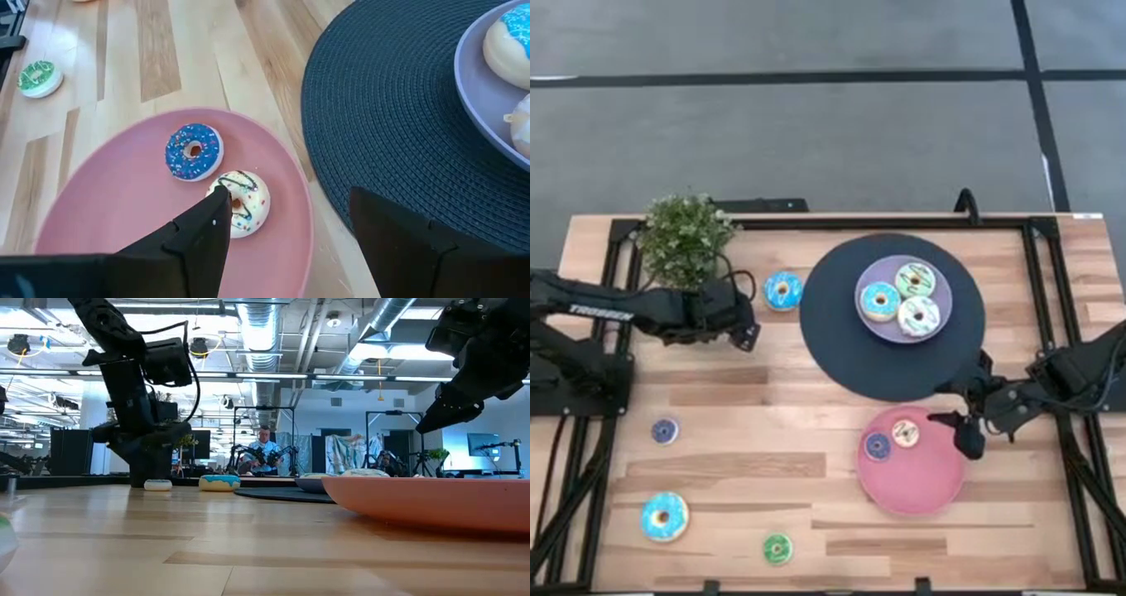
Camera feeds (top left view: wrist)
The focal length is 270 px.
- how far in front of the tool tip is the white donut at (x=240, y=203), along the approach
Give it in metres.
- 0.069 m
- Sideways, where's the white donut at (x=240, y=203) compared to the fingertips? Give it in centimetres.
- left 2.8 cm
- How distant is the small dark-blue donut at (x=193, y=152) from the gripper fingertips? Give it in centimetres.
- 12.6 cm
